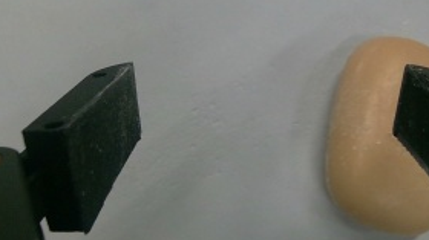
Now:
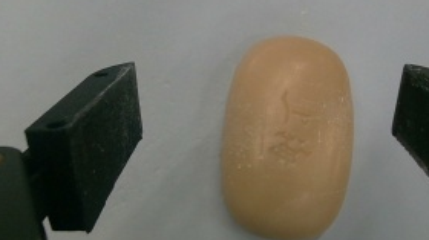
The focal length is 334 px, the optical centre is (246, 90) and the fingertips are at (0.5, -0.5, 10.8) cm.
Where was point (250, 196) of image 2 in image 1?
[363, 179]
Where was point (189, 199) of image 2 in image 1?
[284, 181]
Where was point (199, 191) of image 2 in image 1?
[295, 175]
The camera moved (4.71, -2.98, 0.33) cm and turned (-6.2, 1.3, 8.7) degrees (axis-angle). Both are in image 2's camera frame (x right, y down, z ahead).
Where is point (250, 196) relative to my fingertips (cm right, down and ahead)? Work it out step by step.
In image 1: (363, 179)
Lens distortion: small
Without the rotation = (363, 179) rotated by (6.2, -1.3, -8.7) degrees = (361, 123)
Shift in x = 361 - 250 = 111 px
Pixels from centre = 361 - 246 = 115 px
Depth = (focal length · move right - pixels from centre · move ahead) / shift = (334 · 4.71 - 115 · 0.33) / 111 = (1573.14 - 37.95) / 111 = 1535.19 / 111 = 13.8 cm
Right of the camera = (x - centre x) · depth / focal length = (250 - 246) · 13.8 / 334 = 0.2 cm
Down from the camera = (y - centre y) · depth / focal length = (196 - 90) · 13.8 / 334 = 4.4 cm
From the fingertips = (right, down, depth) - fingertips = (0.2, 4.4, 13.8) - (0.5, -0.5, 10.8) = (-0.3, 4.9, 3.0) cm
Would closing now pinch that exact spot? no
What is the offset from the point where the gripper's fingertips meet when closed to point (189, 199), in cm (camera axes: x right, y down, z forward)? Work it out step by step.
In image 1: (284, 181)
Lens distortion: small
Without the rotation = (284, 181) rotated by (6.2, -1.3, -8.7) degrees = (286, 137)
Shift in x = 286 - 189 = 97 px
Pixels from centre = 286 - 246 = 40 px
Depth = (focal length · move right - pixels from centre · move ahead) / shift = (334 · 4.71 - 40 · 0.33) / 97 = (1573.14 - 13.2) / 97 = 1559.94 / 97 = 16.1 cm
Right of the camera = (x - centre x) · depth / focal length = (189 - 246) · 16.1 / 334 = -2.7 cm
Down from the camera = (y - centre y) · depth / focal length = (199 - 90) · 16.1 / 334 = 5.3 cm
From the fingertips = (right, down, depth) - fingertips = (-2.7, 5.3, 16.1) - (0.5, -0.5, 10.8) = (-3.2, 5.8, 5.3) cm
Would closing now pinch that exact spot? no
